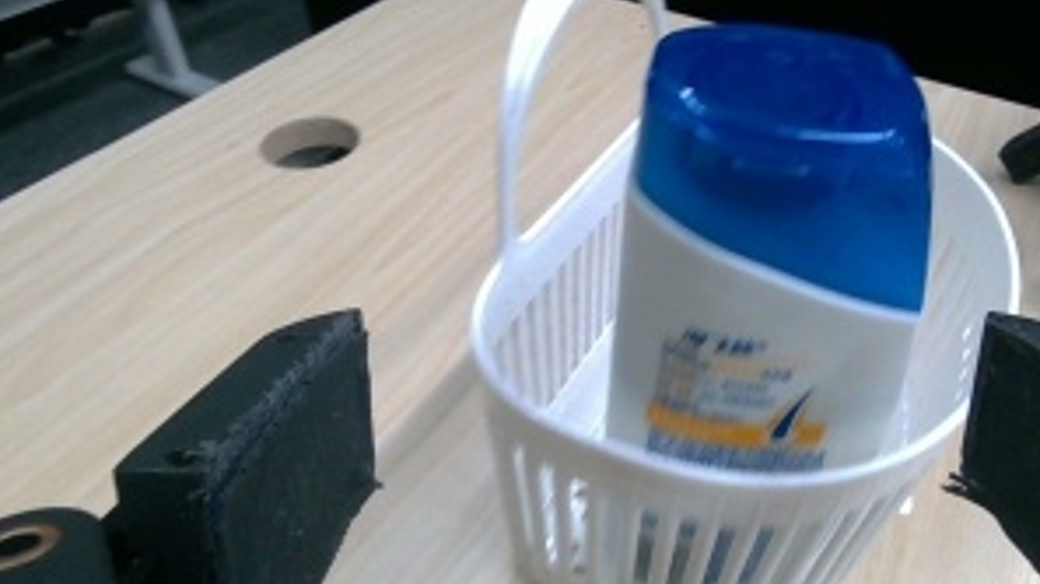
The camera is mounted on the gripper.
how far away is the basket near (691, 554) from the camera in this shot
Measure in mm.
Looks like 167 millimeters.
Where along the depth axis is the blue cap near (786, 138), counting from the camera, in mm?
106 millimeters.
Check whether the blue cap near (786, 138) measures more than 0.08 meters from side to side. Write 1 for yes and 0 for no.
0
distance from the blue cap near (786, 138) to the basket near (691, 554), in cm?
Estimated: 9.9 centimeters.
